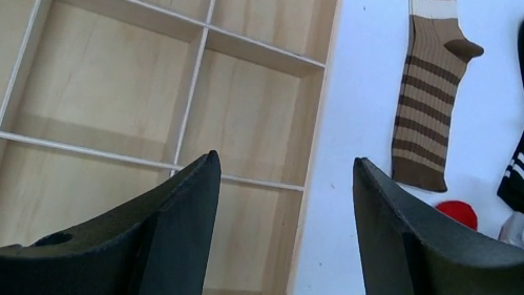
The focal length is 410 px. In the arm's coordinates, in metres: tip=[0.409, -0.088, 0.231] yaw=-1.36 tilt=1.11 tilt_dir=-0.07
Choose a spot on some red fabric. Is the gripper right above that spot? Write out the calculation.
Red fabric: at (458, 210)
Going straight down, the gripper lands at: (166, 171)
Error right in the picture ≈ 0.332 m
Error up in the picture ≈ -0.039 m
Picture right, in the arm's axes = (cos(yaw), sin(yaw)) = (cos(-1.36), sin(-1.36)) = (0.209, -0.978)
Picture up, in the arm's axes = (-sin(yaw), cos(yaw)) = (0.978, 0.209)
Move = error right × picture right + error up × picture up = 0.332 × (0.209, -0.978) + (-0.039) × (0.978, 0.209) = (0.031, -0.333) m
Goal = tip + move = (0.409, -0.088) + (0.031, -0.333) = (0.440, -0.421) m
Length of the move = √(0.031² + (-0.333)²) = 0.334 m
Lined up (within 0.02 m)? 0.334 ≥ 0.02, so no
